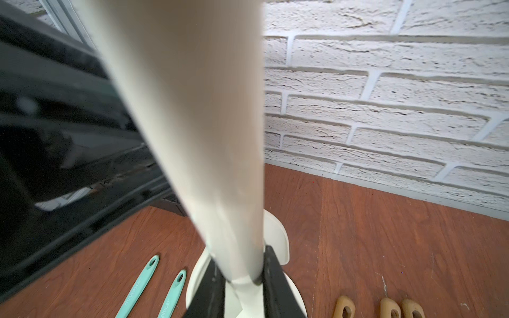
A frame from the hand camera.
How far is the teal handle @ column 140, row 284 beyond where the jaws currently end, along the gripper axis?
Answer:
About 0.108m, forward only.
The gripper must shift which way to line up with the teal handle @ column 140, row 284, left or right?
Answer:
Should be left.
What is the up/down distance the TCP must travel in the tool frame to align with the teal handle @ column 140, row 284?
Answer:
Shift 0.215m down to line up.
